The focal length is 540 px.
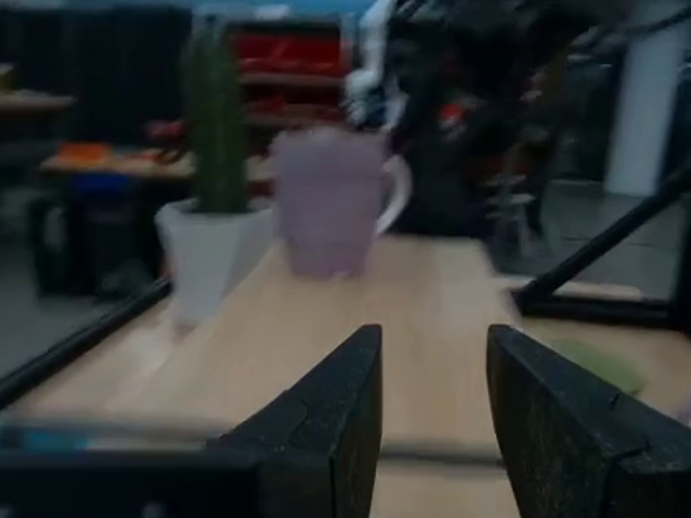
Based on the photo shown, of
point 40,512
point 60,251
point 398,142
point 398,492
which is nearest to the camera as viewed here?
point 40,512

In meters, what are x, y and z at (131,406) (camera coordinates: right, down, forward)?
(-0.087, 0.061, 0.227)

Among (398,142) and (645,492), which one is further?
(398,142)

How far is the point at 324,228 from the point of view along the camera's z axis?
41.9cm

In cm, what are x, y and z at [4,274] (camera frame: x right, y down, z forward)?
(-220.8, 10.2, 366.6)

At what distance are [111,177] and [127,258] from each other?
527 millimetres

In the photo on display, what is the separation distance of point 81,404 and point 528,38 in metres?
0.514

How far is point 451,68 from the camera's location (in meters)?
0.482

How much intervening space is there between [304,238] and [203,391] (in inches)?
7.82

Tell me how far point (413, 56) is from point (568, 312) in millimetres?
437

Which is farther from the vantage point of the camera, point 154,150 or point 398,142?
point 154,150

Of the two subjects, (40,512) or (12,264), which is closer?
(40,512)

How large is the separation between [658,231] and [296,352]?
4008 millimetres

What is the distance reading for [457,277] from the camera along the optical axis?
0.431 meters

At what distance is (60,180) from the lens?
3.457 meters

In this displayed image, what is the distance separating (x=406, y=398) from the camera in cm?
24.6

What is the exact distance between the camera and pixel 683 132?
4.786m

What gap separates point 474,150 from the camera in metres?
0.466

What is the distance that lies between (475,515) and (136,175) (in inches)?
131.48

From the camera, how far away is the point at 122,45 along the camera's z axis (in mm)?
4010

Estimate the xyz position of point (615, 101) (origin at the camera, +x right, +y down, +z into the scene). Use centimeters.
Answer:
(255.9, -149.2, 481.9)

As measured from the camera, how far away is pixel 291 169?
0.418 metres

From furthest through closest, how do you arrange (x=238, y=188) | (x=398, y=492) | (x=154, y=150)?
(x=154, y=150), (x=238, y=188), (x=398, y=492)
